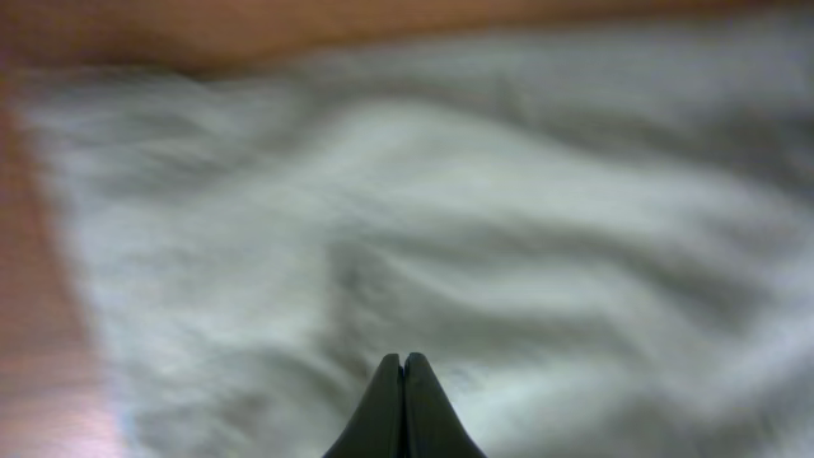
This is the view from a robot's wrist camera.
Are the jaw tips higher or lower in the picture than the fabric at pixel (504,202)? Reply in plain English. In the picture, the jaw tips appear lower than the fabric at pixel (504,202).
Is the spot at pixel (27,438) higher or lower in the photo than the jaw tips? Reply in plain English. In the photo, the spot at pixel (27,438) appears lower than the jaw tips.
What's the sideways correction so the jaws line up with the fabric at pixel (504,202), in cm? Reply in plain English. Measured left/right from the fingertips, the fabric at pixel (504,202) sits 4.9 cm to the right.
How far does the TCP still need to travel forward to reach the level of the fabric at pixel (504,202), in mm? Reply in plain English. For the fingertips to be even with the fabric at pixel (504,202), the arm must advance 126 mm.
